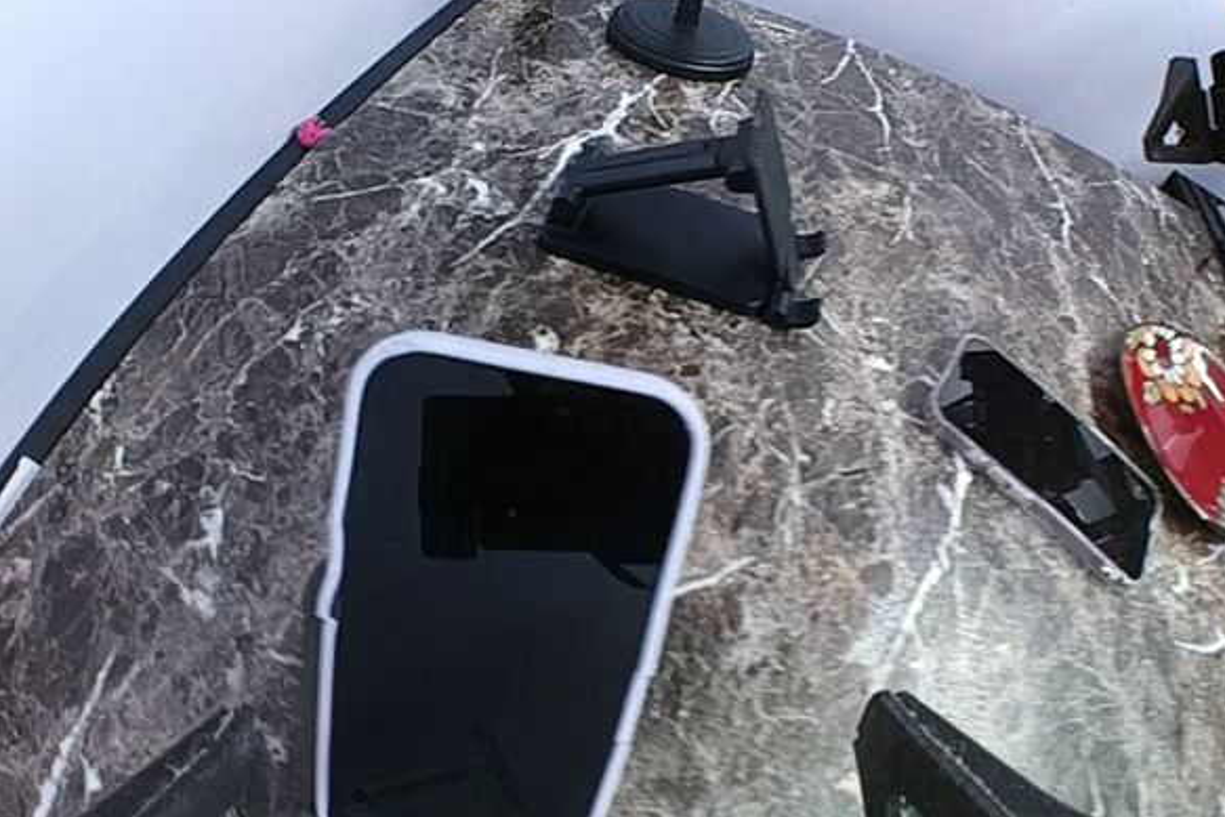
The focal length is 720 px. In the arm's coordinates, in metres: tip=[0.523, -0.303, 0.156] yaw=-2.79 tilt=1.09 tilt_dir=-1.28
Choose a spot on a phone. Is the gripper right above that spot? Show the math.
Phone: at (515, 503)
Going straight down, the gripper lands at: (531, 794)
Gap right in the image ≈ -0.008 m
Gap up in the image ≈ 0.055 m
Image right, in the arm's axes = (cos(yaw), sin(yaw)) = (cos(-2.79), sin(-2.79)) = (-0.939, -0.344)
Image up, in the arm's axes = (-sin(yaw), cos(yaw)) = (0.344, -0.939)
Move = gap right * image right + gap up * image up = -0.008 * (-0.939, -0.344) + 0.055 * (0.344, -0.939) = (0.026, -0.049) m
Goal = tip + move = (0.523, -0.303) + (0.026, -0.049) = (0.549, -0.352) m
Length of the move = sqrt(0.026^2 + (-0.049)^2) = 0.055 m
Lined up (within 0.02 m)? 0.055 >= 0.02, so no
